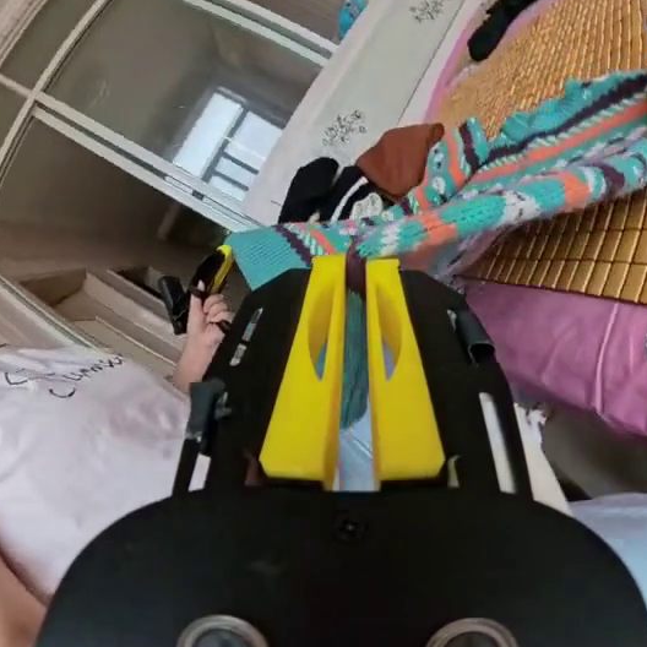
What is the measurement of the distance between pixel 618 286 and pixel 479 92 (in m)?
0.859

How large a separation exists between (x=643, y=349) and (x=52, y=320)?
2015 mm

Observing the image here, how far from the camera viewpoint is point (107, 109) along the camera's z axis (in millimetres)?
1323

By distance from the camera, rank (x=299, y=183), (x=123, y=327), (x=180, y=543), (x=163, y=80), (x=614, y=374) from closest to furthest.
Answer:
(x=180, y=543), (x=614, y=374), (x=299, y=183), (x=163, y=80), (x=123, y=327)

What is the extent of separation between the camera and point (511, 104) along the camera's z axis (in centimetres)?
57.7

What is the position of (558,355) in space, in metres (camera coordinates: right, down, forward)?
(0.241, 0.043, 0.308)

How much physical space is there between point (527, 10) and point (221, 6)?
4.834 ft

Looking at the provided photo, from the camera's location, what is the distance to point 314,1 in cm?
138.5

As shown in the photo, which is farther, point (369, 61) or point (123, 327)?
point (123, 327)

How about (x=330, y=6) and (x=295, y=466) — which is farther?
(x=330, y=6)

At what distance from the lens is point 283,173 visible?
132.7cm

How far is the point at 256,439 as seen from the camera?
0.069m

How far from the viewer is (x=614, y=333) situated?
246 mm

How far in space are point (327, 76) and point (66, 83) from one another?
57.08 inches

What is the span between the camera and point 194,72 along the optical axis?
1345 mm

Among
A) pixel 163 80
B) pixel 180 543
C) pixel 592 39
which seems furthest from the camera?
pixel 163 80

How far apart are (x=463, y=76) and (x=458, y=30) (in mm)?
554

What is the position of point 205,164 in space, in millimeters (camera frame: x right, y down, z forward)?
(-571, -721, 1445)

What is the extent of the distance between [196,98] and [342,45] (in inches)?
29.91

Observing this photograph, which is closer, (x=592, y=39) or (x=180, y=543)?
(x=180, y=543)

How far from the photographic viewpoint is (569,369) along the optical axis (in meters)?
0.293

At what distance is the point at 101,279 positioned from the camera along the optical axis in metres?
2.539

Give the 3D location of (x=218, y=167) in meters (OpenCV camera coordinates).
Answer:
(-0.507, -0.713, 1.460)
